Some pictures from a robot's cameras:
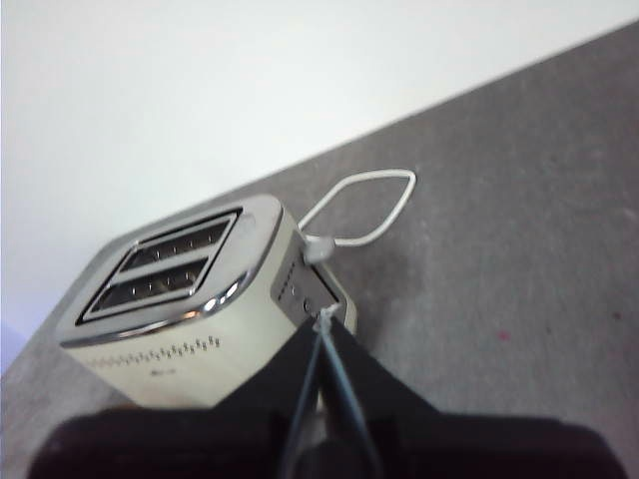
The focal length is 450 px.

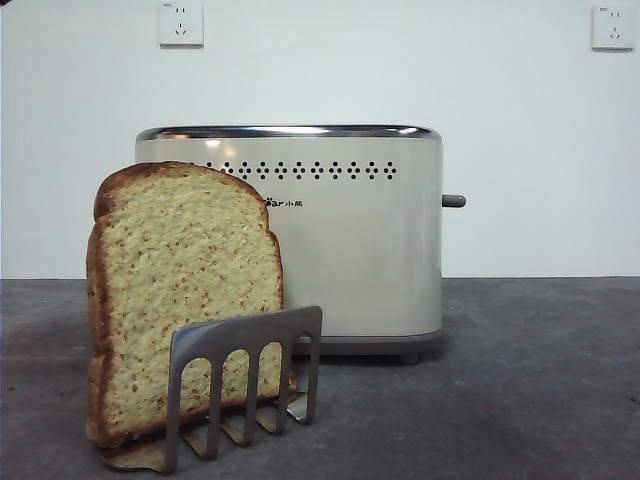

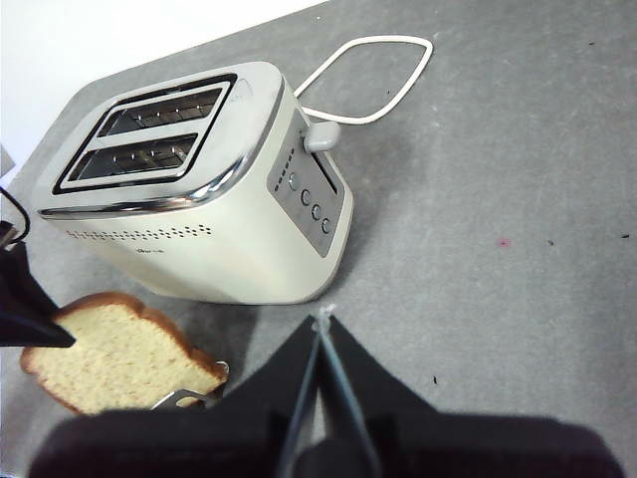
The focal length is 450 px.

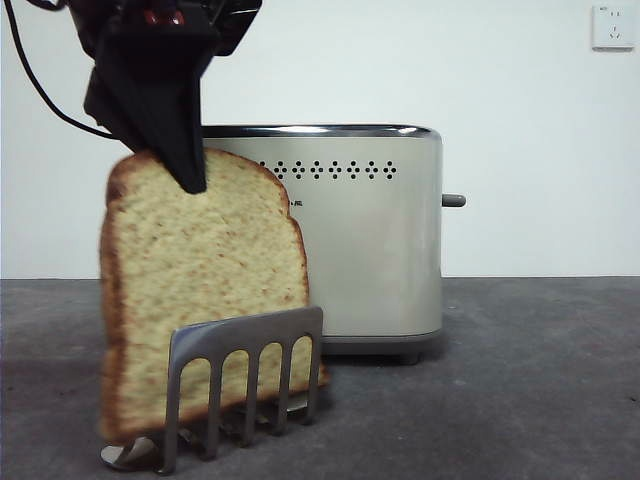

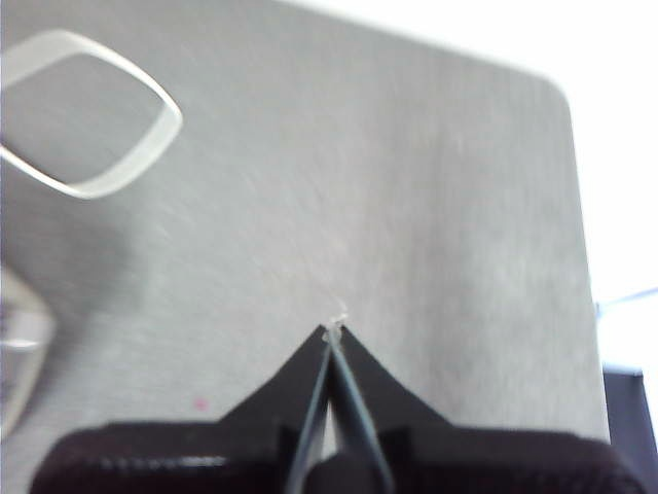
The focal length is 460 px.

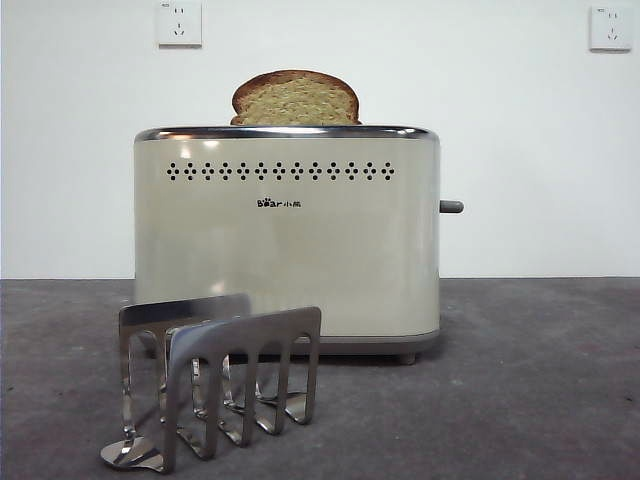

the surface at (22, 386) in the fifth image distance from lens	36.7 cm.
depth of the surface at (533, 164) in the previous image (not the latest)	65.7 cm.
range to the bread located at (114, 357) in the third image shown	34.1 cm.
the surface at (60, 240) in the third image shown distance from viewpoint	69.9 cm.
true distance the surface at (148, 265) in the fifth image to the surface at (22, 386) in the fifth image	14.8 cm.
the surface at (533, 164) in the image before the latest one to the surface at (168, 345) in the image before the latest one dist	53.1 cm.
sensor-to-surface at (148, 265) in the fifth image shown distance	46.7 cm.
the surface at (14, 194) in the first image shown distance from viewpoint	103.4 cm.
